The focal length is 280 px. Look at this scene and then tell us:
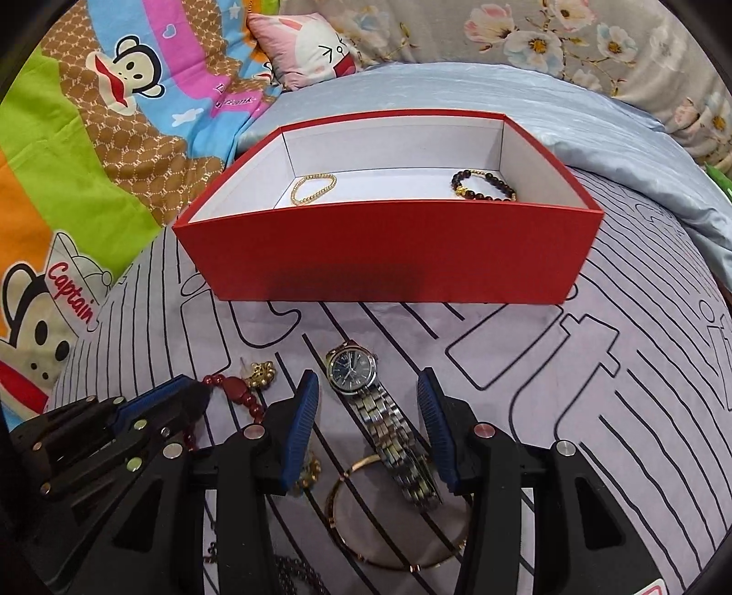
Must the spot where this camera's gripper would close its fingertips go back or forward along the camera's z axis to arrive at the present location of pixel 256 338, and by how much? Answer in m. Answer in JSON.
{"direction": "forward", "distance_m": 0.029}

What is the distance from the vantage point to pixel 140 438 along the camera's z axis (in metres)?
0.079

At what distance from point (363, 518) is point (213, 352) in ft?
0.416

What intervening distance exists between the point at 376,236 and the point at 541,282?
0.090m

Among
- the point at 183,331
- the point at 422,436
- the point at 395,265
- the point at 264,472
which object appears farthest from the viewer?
the point at 183,331

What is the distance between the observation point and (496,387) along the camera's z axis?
4.75 inches

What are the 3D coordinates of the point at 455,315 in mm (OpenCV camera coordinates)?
(48, 4, 148)

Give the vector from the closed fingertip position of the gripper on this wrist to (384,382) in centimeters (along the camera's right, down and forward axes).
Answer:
(0.7, -0.1, 0.3)

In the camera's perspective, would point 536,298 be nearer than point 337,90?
Yes

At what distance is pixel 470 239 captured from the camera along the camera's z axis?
116mm

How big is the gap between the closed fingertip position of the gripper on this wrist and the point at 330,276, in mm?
60

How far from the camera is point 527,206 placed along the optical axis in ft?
0.318

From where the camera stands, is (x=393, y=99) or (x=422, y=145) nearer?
(x=422, y=145)

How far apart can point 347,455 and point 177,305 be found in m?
0.171

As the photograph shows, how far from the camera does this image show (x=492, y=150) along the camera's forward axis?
23.2 cm

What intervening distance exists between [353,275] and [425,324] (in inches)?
1.78

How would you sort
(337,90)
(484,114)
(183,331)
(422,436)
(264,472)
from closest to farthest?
(264,472)
(422,436)
(183,331)
(484,114)
(337,90)

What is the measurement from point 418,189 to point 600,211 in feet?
0.549

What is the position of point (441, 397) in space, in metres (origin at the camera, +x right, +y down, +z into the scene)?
(0.027, 0.032, 0.097)

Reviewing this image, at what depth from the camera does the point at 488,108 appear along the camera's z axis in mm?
316

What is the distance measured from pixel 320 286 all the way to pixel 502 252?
97 millimetres

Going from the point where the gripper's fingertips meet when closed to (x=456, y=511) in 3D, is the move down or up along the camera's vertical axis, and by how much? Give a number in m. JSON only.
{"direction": "down", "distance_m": 0.048}

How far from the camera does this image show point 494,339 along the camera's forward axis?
0.136m

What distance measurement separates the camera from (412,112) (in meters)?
0.219

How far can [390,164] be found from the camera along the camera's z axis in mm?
264

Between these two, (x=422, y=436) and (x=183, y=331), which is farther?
(x=183, y=331)

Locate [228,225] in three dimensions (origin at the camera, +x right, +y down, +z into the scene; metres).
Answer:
(-0.070, -0.041, 0.126)
